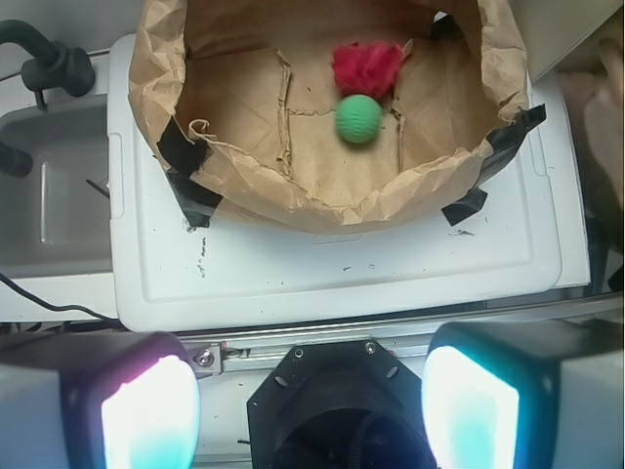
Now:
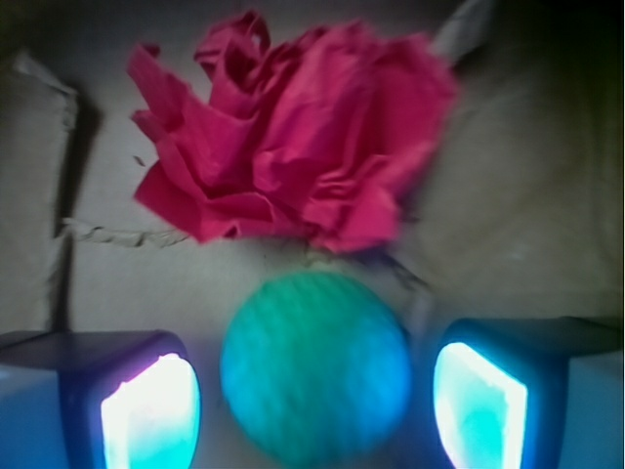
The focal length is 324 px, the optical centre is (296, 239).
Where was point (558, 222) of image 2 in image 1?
[437, 99]
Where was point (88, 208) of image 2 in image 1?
[292, 104]
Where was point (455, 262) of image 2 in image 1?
[410, 111]
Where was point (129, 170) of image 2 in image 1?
[305, 92]
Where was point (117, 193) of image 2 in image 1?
[303, 99]
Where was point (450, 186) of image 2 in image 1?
[406, 90]
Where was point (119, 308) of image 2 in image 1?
[307, 134]
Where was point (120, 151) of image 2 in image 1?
[302, 86]
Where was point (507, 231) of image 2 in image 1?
[423, 102]
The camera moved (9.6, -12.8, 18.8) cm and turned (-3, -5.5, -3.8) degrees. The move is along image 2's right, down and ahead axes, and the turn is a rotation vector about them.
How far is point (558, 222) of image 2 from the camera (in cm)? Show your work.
Same point in image 1: (437, 99)
Lens distortion: too large to triangulate
Depth ≈ 7.7 cm
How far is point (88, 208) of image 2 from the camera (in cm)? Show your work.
Same point in image 1: (292, 104)
Lens distortion: too large to triangulate
Depth ≈ 9.6 cm
